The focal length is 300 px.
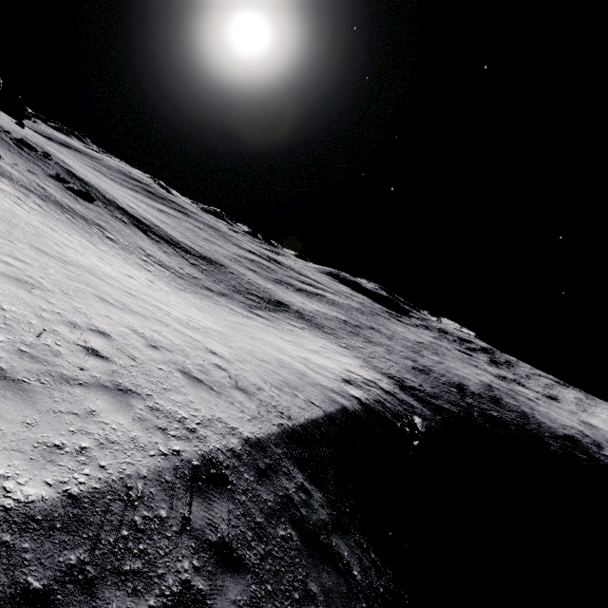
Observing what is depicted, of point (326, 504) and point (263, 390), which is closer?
point (326, 504)

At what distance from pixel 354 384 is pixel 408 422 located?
14.7ft

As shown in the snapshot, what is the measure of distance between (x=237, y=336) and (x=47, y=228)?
12.3 meters

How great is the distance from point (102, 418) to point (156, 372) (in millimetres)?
2314

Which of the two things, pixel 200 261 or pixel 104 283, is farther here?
pixel 200 261

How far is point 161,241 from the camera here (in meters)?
41.5

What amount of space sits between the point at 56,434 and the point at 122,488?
101 cm

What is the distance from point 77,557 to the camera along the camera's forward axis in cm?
280

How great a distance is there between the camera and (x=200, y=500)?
14.5 ft

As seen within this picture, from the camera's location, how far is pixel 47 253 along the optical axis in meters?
11.2

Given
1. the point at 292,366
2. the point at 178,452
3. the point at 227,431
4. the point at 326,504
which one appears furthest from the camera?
the point at 292,366

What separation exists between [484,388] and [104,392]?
215 feet

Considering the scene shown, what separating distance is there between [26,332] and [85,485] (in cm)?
317

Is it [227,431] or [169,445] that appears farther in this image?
[227,431]

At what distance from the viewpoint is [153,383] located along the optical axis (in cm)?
612

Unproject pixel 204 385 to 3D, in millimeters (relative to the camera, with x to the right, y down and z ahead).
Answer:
(-2496, 2043, 7645)

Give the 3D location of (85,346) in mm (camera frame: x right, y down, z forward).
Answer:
(-4143, 803, 5777)

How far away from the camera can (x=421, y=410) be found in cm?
3058

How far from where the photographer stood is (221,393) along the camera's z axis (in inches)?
309

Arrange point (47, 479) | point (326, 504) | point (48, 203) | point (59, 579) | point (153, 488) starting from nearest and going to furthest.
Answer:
1. point (59, 579)
2. point (47, 479)
3. point (153, 488)
4. point (326, 504)
5. point (48, 203)

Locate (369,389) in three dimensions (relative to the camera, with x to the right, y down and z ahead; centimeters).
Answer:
(517, 676, 2417)

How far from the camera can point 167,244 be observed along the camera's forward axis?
1671 inches

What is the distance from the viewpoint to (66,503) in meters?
3.02
